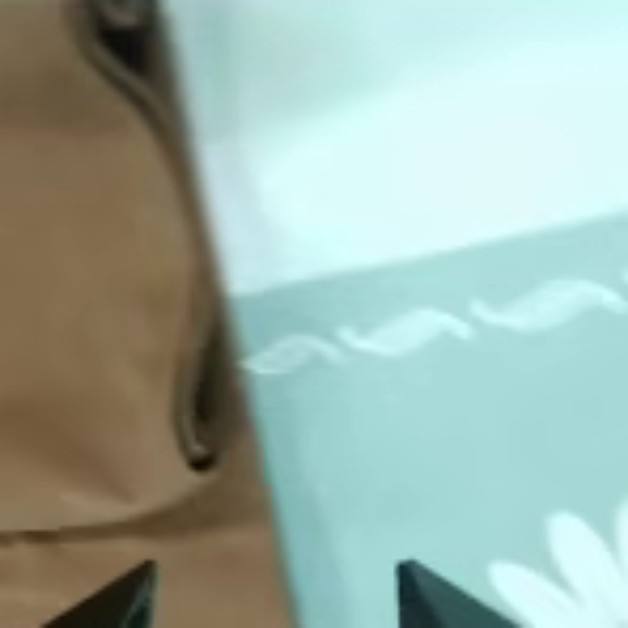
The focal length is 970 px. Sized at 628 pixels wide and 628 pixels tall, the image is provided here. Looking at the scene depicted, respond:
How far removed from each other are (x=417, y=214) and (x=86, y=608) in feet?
0.44

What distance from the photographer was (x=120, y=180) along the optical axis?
0.27 m

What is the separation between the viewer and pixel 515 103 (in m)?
0.23

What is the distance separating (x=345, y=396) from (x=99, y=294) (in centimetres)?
7.7

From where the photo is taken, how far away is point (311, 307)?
26.9 cm

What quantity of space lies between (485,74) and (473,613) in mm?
126

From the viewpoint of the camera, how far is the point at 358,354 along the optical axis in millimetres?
268

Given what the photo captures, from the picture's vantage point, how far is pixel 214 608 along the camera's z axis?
0.30 metres

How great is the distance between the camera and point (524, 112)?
0.758 ft

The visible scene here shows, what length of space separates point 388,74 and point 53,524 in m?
0.17

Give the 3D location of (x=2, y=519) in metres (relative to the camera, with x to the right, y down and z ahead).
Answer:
(-0.103, 0.068, 0.312)

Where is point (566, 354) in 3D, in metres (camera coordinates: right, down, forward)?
(0.063, 0.010, 0.247)

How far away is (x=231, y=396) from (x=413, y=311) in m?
0.06

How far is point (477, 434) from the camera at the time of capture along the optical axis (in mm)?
262

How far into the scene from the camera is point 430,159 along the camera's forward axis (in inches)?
9.57

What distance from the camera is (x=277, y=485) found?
286 mm

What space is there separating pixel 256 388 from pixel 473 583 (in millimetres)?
84

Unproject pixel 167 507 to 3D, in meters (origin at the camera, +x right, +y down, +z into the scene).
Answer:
(-0.044, 0.059, 0.290)
